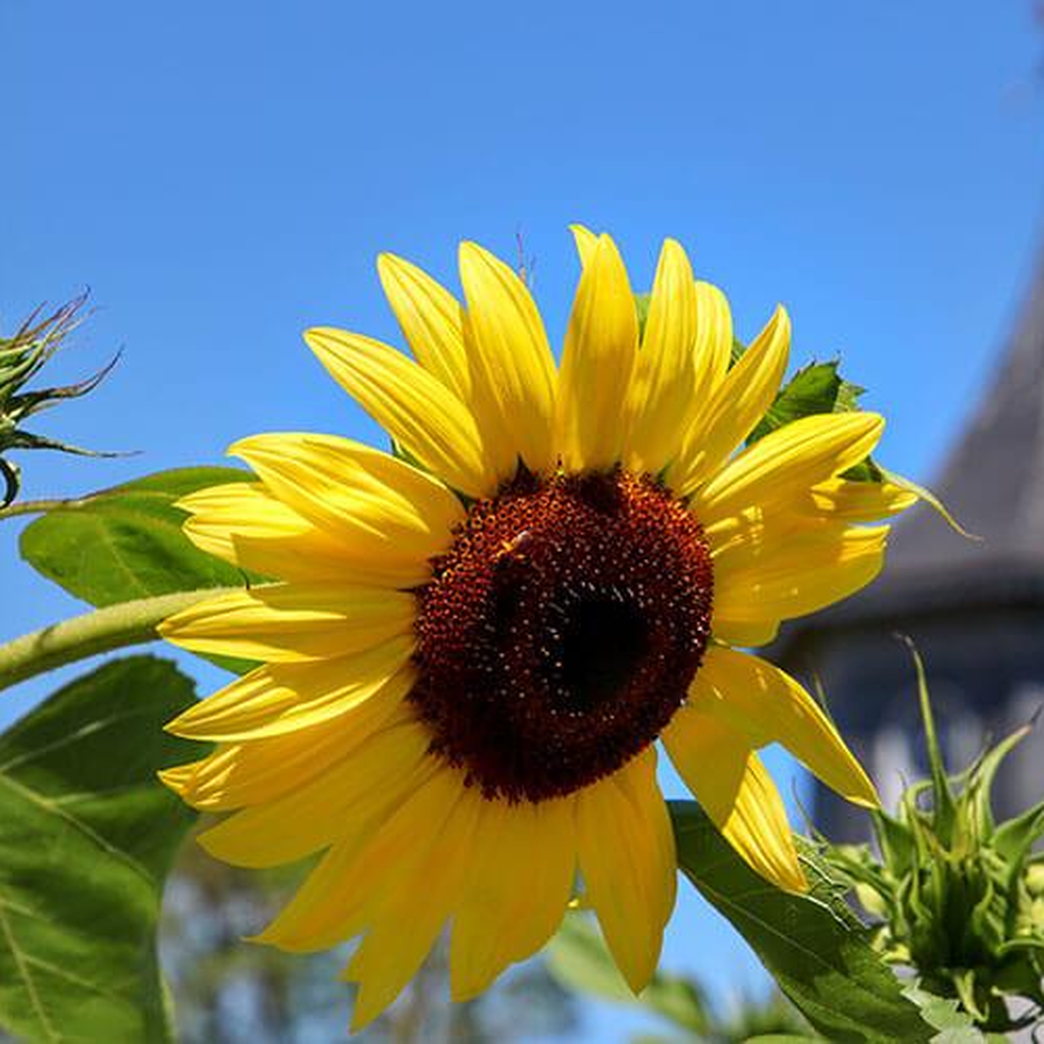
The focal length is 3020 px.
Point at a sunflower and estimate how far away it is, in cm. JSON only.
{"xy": [525, 623], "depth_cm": 58.2}
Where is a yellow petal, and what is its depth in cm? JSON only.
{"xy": [293, 621], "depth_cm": 54.5}
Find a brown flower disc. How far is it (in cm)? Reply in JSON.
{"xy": [560, 629], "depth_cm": 58.7}
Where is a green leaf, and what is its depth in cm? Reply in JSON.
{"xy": [132, 543], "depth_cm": 62.4}
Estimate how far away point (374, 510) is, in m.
0.549
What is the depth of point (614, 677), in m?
0.581
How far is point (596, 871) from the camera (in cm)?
57.0
